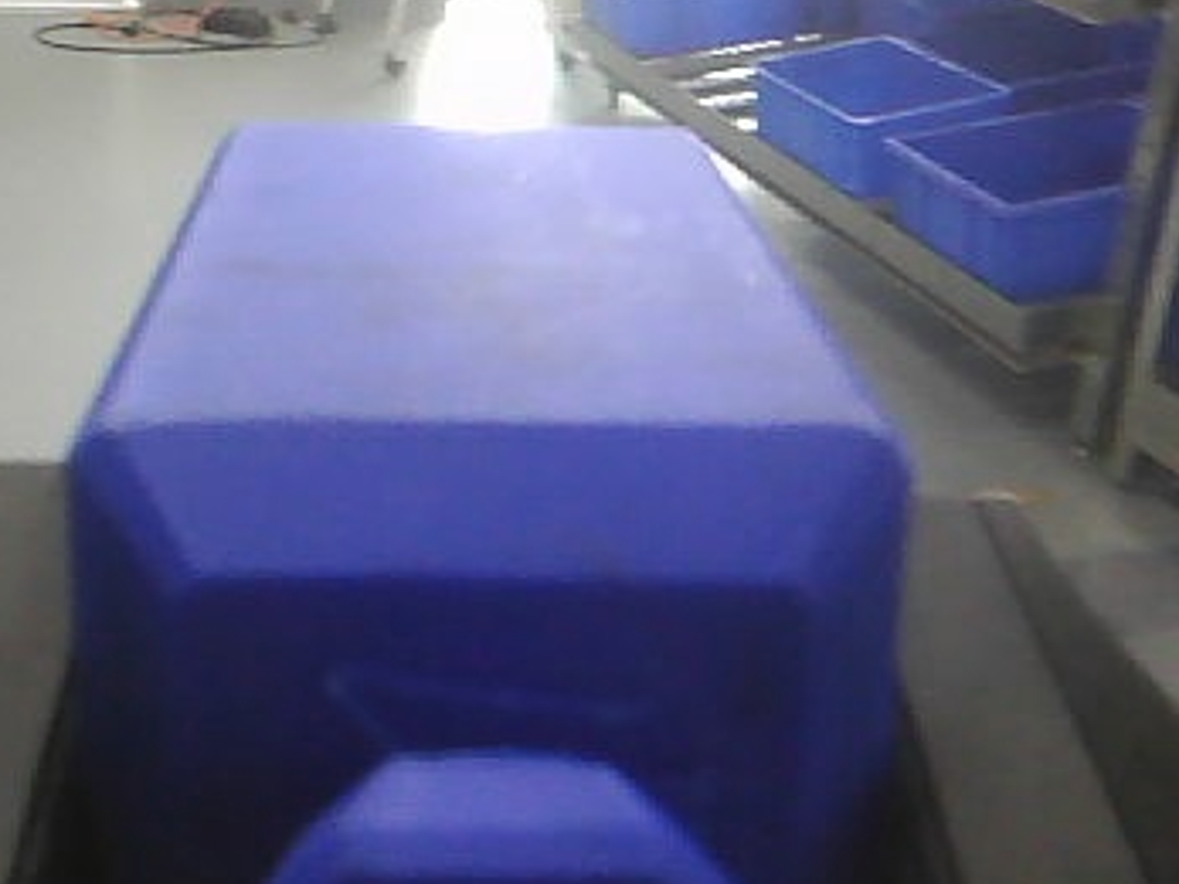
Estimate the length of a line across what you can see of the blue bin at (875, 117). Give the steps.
Physical size ≈ 39.3 cm
Endpoints: (759, 117), (983, 117)
Apparent size = 983 - 759 = 224 px
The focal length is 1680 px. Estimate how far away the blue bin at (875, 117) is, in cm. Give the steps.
Distance = focal length × physical size / apparent size = 1680 × 39.3 / 224 = 294.8 cm
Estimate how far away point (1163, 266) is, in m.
2.271
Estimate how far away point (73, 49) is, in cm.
407.5
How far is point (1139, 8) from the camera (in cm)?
228.6
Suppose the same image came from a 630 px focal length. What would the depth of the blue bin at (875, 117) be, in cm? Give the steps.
Distance = focal length × physical size / apparent size = 630 × 39.3 / 224 = 110.5 cm
